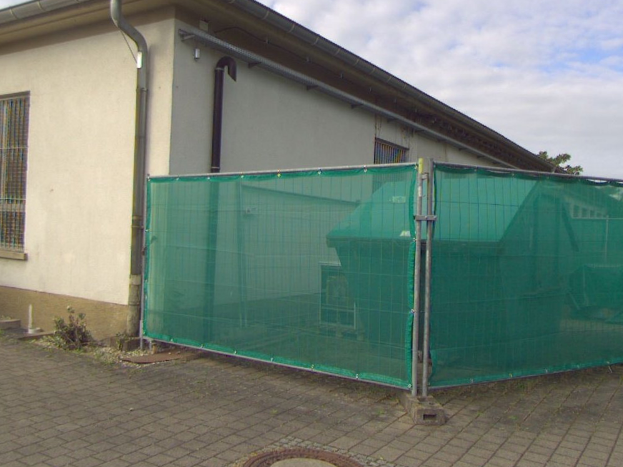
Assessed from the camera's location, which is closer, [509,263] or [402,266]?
[402,266]

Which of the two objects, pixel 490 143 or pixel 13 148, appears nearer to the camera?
pixel 13 148

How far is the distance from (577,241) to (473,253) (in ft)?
4.40

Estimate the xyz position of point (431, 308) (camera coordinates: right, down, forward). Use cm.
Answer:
(102, 62, 536)

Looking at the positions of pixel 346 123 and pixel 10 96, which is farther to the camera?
pixel 346 123

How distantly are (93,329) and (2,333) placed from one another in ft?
3.49

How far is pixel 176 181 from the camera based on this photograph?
7.10 metres

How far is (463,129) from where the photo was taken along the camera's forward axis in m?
15.5

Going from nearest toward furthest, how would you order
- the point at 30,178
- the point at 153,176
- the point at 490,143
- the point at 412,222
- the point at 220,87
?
1. the point at 412,222
2. the point at 153,176
3. the point at 220,87
4. the point at 30,178
5. the point at 490,143

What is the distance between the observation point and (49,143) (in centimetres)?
821

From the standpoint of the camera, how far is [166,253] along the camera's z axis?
700cm

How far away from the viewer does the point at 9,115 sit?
870 cm

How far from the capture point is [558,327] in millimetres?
6021

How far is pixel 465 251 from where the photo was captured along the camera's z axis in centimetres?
557

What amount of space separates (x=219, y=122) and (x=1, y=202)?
3783 millimetres

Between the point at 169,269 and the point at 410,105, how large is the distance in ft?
24.1

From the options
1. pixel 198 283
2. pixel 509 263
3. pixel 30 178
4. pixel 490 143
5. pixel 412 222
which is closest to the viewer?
pixel 412 222

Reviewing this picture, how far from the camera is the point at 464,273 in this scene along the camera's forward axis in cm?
552

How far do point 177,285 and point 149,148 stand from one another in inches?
63.1

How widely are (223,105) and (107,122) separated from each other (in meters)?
1.48

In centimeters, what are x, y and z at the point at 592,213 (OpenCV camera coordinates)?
(277, -19, 627)

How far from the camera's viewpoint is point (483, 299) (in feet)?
18.6

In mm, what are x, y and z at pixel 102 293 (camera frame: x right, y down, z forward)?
(-2656, 724, 7642)
